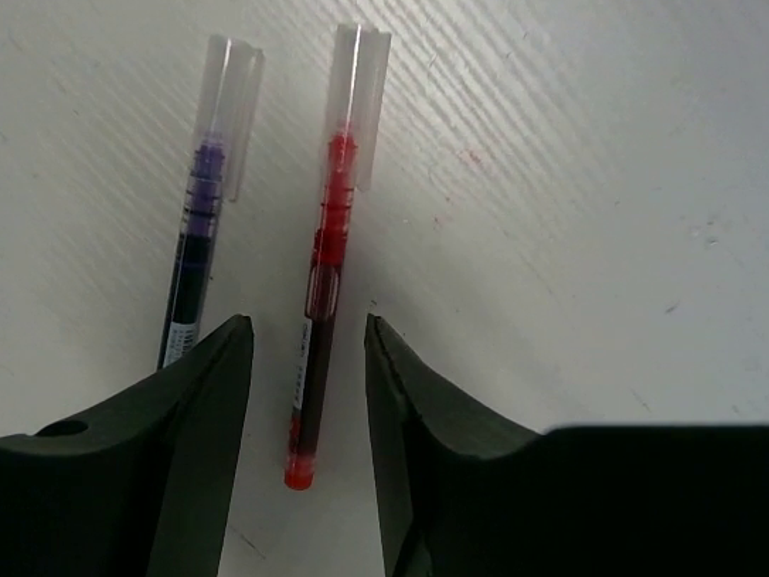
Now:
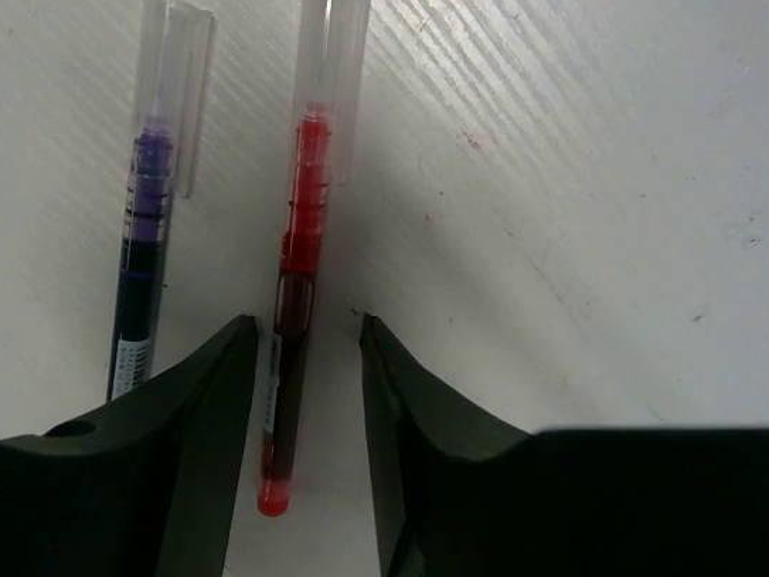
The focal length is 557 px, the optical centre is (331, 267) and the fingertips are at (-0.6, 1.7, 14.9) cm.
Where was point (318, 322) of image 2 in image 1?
[343, 309]
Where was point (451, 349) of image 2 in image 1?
[458, 338]
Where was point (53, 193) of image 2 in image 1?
[120, 198]
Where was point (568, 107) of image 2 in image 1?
[551, 128]
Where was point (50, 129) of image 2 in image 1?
[123, 144]
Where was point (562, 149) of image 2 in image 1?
[548, 163]
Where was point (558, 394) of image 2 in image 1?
[552, 383]
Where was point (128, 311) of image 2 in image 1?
[180, 297]
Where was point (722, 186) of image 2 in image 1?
[684, 194]
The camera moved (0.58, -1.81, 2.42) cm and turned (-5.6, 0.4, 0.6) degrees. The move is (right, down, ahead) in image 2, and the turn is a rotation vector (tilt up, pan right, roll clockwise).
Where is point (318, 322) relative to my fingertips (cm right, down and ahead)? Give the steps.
Match in image 1: (343, 309)
Lens distortion: small
Without the rotation = (343, 309) rotated by (5.6, -0.4, -0.6) degrees = (339, 254)
Disparity in y = 254 - 322 = -68 px
Pixels from centre = 254 - 267 = -13 px
Depth = (focal length * move down - pixels from centre * move ahead) / disparity = (557 * (-1.81) - (-13) * 2.42) / (-68) = (-1008.17 - (-31.46)) / (-68) = -976.71 / (-68) = 14.4 cm
Right of the camera = (x - centre x) * depth / focal length = (318 - 331) * 14.4 / 557 = -0.3 cm
Down from the camera = (y - centre y) * depth / focal length = (322 - 267) * 14.4 / 557 = 1.4 cm
From the fingertips = (right, down, depth) - fingertips = (-0.3, 1.4, 14.4) - (-0.6, 1.7, 14.9) = (0.3, -0.3, -0.5) cm
Between the fingers? yes
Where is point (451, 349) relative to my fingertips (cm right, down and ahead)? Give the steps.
Match in image 1: (458, 338)
Lens distortion: small
Without the rotation = (458, 338) rotated by (5.6, -0.4, -0.6) degrees = (453, 282)
Disparity in y = 282 - 349 = -67 px
Pixels from centre = 282 - 267 = 15 px
Depth = (focal length * move down - pixels from centre * move ahead) / disparity = (557 * (-1.81) - 15 * 2.42) / (-67) = (-1008.17 - 36.3) / (-67) = -1044.47 / (-67) = 15.6 cm
Right of the camera = (x - centre x) * depth / focal length = (451 - 331) * 15.6 / 557 = 3.4 cm
Down from the camera = (y - centre y) * depth / focal length = (349 - 267) * 15.6 / 557 = 2.3 cm
From the fingertips = (right, down, depth) - fingertips = (3.4, 2.3, 15.6) - (-0.6, 1.7, 14.9) = (4.0, 0.6, 0.7) cm
Between the fingers? maybe
